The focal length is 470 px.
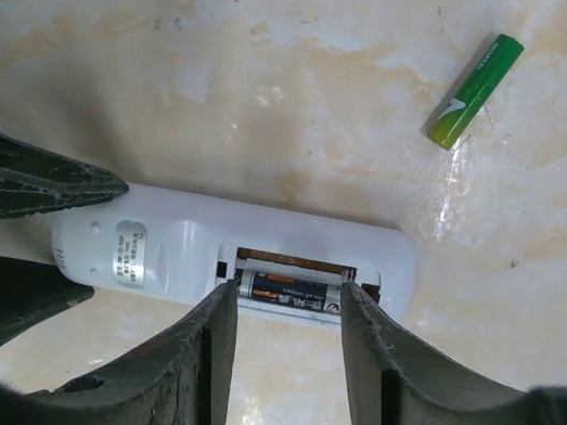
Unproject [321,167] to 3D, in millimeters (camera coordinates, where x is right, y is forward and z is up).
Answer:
(15, 185, 18)

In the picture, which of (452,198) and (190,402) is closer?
(190,402)

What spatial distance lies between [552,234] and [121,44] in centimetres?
18.4

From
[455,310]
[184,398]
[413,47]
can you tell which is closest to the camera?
[184,398]

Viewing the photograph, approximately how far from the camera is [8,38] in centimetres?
18.1

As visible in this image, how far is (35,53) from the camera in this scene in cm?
18.1

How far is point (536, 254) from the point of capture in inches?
7.38

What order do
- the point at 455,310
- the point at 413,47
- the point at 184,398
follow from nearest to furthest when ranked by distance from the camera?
1. the point at 184,398
2. the point at 413,47
3. the point at 455,310

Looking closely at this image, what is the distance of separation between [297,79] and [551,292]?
0.448 feet

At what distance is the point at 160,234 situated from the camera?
0.576 feet

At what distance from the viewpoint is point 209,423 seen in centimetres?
9.8

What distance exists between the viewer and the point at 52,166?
0.536ft

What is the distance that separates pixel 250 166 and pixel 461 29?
0.303ft

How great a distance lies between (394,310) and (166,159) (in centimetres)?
10.7

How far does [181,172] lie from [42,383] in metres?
0.13

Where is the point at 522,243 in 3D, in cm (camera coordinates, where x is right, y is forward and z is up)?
(9.7, 18.7, -1.3)

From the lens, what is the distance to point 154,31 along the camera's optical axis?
176 millimetres

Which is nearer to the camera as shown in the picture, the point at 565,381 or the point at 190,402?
the point at 190,402

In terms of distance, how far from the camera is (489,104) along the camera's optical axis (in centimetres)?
17.3

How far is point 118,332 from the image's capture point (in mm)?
212

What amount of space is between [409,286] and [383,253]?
0.02 metres

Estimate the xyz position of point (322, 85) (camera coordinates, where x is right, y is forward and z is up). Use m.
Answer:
(0.015, 0.176, 0.047)

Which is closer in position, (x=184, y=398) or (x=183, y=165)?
(x=184, y=398)
